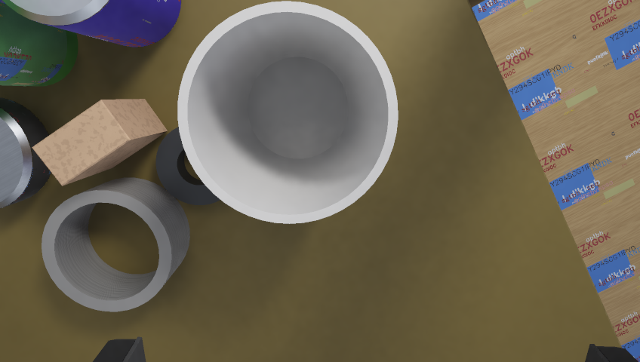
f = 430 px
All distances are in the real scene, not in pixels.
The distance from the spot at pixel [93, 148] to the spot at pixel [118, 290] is 0.126 m.
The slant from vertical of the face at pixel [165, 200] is 0°.
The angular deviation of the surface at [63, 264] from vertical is 0°.
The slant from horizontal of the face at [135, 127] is 90°.
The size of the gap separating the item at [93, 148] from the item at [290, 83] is 0.056 m.
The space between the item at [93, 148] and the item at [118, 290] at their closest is 0.009 m.
